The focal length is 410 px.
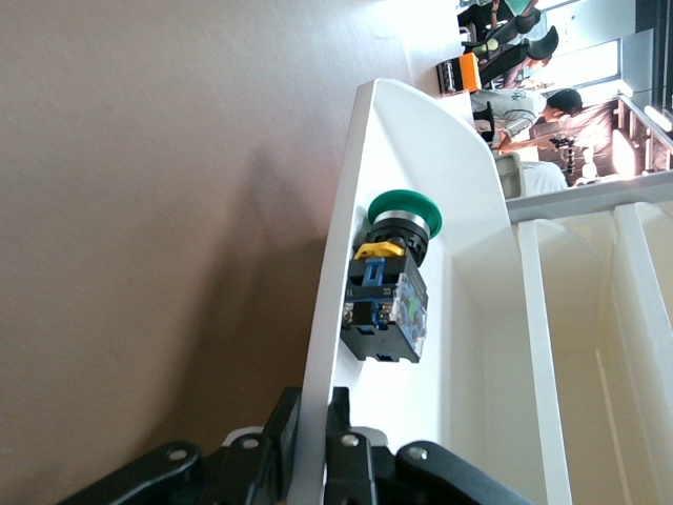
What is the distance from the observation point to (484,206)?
1.001ft

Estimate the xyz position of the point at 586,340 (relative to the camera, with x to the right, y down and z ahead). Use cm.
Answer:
(30.2, 10.2, 49.5)

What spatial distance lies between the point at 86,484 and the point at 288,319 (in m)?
0.147

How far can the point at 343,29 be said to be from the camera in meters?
0.420

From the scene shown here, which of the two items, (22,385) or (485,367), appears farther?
(485,367)

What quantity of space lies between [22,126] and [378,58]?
459 mm

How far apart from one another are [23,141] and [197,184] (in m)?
0.081

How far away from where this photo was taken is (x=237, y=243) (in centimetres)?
23.9

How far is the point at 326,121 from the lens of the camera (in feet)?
1.192

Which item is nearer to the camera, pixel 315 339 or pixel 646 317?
pixel 315 339

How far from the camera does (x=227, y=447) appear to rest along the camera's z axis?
11.9 centimetres

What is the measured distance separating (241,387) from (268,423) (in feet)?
0.335

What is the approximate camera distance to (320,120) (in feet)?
1.149

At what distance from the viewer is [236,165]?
0.245 metres

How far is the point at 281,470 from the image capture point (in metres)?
0.123

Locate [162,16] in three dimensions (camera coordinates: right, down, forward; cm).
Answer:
(-9.0, -12.2, 20.4)

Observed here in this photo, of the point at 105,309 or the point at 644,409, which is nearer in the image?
the point at 105,309

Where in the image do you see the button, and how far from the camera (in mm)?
[391, 284], 174 mm
